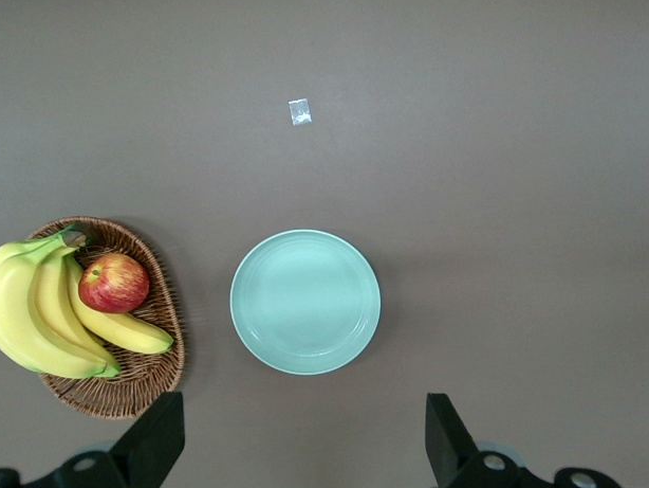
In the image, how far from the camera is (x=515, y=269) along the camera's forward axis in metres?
0.551

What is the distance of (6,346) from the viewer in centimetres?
46.2

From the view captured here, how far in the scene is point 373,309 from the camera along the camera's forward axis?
54.4 cm

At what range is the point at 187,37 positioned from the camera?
0.514 meters

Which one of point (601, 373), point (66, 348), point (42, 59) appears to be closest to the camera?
point (66, 348)

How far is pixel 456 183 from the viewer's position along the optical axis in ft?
1.755

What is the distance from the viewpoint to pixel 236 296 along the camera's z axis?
54.5cm

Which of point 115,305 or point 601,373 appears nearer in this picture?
point 115,305

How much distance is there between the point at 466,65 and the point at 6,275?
59.0 centimetres

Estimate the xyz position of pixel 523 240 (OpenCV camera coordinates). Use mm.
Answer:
(268, -4, 545)

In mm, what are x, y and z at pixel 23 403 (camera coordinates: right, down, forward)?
(-438, 233, 599)

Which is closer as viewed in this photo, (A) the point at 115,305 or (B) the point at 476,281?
(A) the point at 115,305

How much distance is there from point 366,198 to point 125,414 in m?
0.444

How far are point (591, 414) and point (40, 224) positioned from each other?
818 mm

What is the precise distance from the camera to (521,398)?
58.0 centimetres

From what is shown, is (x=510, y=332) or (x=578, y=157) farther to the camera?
(x=510, y=332)

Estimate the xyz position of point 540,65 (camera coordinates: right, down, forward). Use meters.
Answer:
(0.273, -0.225, 0.509)

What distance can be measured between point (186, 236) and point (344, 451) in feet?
1.261

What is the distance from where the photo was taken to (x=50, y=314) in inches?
19.30

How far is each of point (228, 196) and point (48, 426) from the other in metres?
0.438

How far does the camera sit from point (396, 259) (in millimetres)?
553

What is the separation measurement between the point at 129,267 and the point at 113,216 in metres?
0.088

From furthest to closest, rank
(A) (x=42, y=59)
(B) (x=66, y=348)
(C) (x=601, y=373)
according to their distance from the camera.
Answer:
(C) (x=601, y=373) → (A) (x=42, y=59) → (B) (x=66, y=348)
